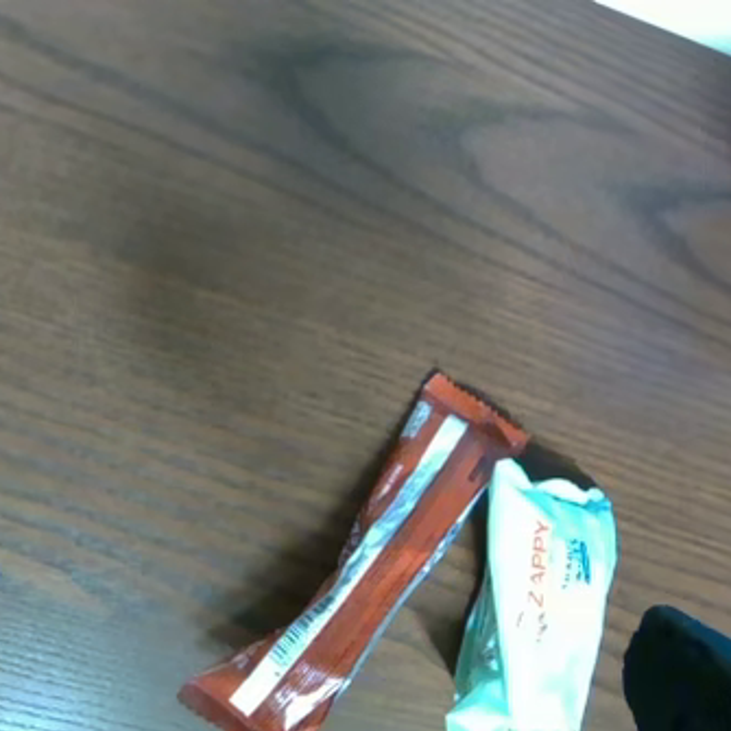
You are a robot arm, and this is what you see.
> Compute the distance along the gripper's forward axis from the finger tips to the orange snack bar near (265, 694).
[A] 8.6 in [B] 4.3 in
B
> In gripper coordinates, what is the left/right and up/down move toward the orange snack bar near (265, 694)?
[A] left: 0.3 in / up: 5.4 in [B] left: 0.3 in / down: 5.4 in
B
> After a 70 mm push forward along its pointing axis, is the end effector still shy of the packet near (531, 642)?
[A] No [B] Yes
B
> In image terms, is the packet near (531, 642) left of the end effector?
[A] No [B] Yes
A
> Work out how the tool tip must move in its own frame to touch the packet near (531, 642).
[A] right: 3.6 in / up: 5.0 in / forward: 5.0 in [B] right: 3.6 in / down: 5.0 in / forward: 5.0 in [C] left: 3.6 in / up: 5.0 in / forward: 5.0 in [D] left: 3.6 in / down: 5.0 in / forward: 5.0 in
B
